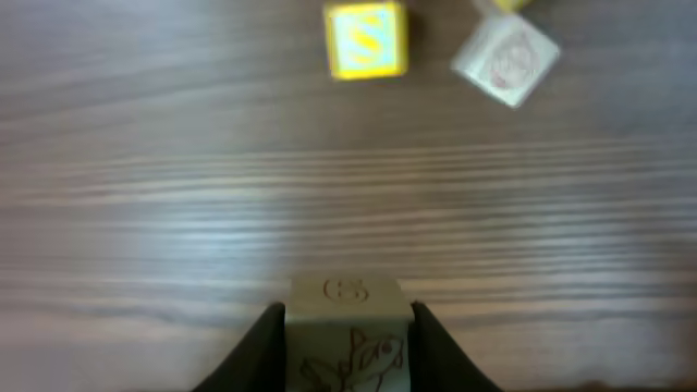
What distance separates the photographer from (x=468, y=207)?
220mm

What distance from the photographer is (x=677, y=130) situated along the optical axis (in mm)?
193

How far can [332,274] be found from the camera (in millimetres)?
248

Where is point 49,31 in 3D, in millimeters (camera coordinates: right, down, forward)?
(-161, -89, 187)

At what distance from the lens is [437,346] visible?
0.225ft

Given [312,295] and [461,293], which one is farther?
[461,293]

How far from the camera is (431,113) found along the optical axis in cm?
19.5

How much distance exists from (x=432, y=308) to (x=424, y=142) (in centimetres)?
12.6

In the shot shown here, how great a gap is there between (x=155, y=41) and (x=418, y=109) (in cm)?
14.6

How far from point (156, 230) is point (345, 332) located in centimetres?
20.5

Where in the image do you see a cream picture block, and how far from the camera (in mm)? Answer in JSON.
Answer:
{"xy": [349, 347], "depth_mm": 81}

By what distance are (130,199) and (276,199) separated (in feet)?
0.319

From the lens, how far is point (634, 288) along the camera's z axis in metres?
0.239

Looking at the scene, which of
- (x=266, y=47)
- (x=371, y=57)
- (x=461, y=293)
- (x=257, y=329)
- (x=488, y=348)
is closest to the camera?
(x=257, y=329)

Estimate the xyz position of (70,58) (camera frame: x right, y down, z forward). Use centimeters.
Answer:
(-15.4, -7.7, 19.3)

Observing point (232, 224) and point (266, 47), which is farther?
point (232, 224)

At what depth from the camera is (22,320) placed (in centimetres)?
28.3

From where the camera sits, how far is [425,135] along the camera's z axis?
201 millimetres
